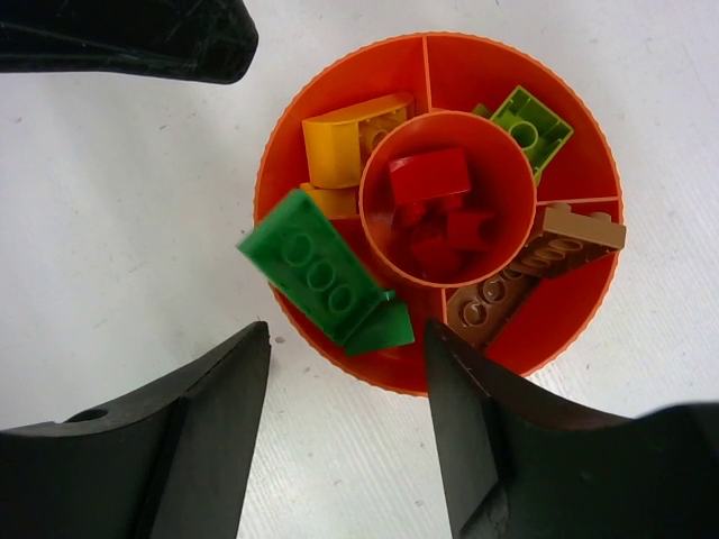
<question>If the gripper ignored the item closer to the image's bottom edge, which of the lime brick at (528, 128) or the green brick at (316, 270) would it pick?
A. the lime brick
B. the green brick</question>
<answer>A</answer>
<question>Would a rightward swipe starting at the green brick at (316, 270), as seen by the camera, head toward the lime brick at (528, 128)?
A. yes
B. no</question>
<answer>A</answer>
<question>To decrease the gap between the green brick at (316, 270) and the lime brick at (528, 128) by moving only the green brick at (316, 270), do I sweep it right or left in the image?
A. left
B. right</question>
<answer>B</answer>
